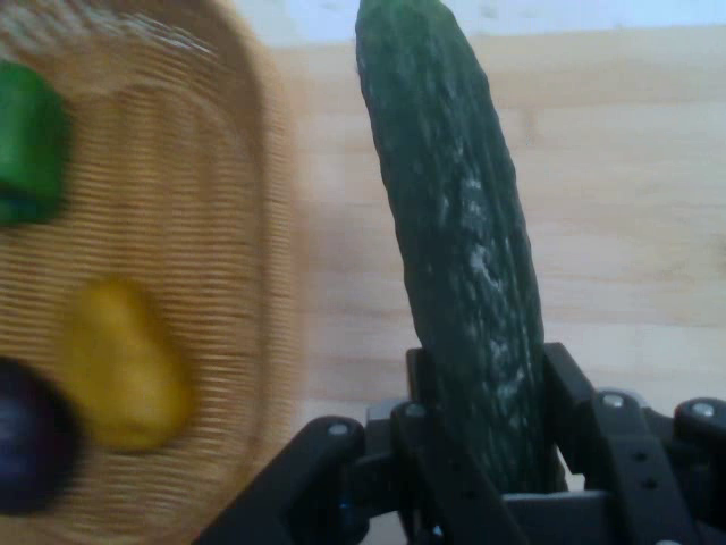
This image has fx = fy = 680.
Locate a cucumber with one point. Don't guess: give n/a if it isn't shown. x=465, y=284
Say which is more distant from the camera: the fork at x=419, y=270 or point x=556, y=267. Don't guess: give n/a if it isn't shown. n/a
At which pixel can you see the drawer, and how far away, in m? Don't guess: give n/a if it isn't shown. n/a
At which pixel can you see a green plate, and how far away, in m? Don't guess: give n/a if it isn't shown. n/a
